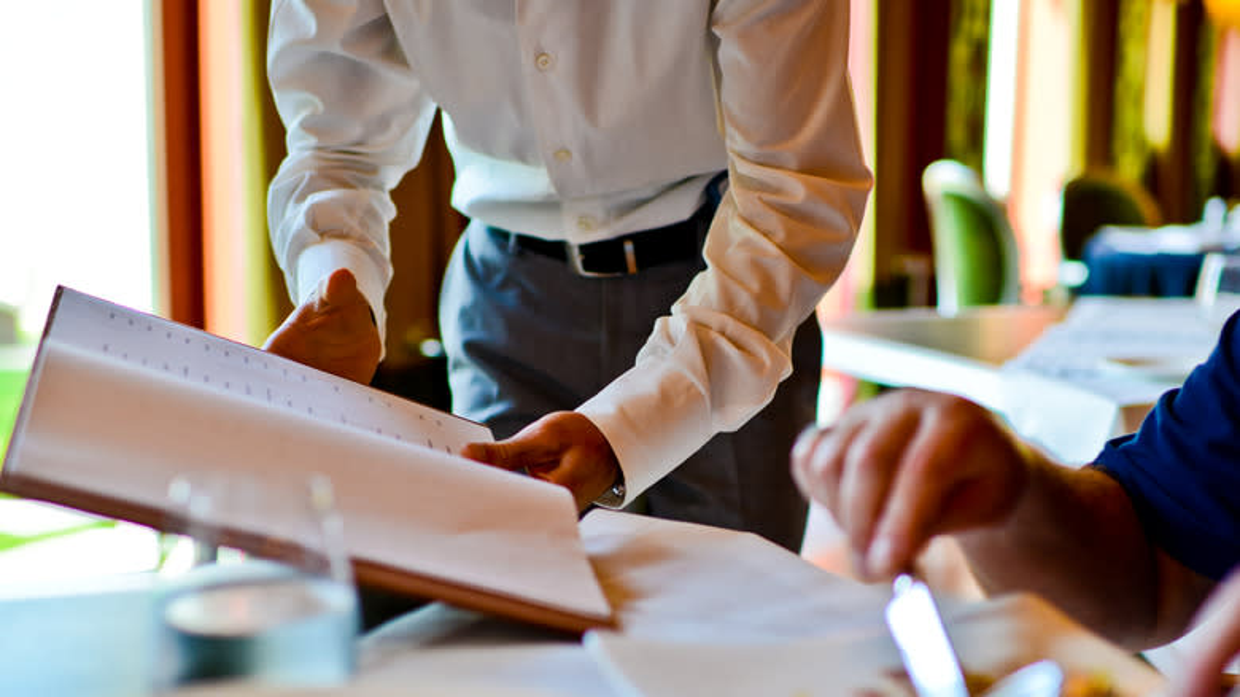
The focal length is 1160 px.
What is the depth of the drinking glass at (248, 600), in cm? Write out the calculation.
Endpoints: (317, 476), (315, 686)
True span: about 8.2 cm
Apparent span = sqrt((317 - 315)^2 + (686 - 476)^2) = 210 px
Distance = focal length * true span / apparent span = 1160 * 8.2 / 210 = 45.3 cm
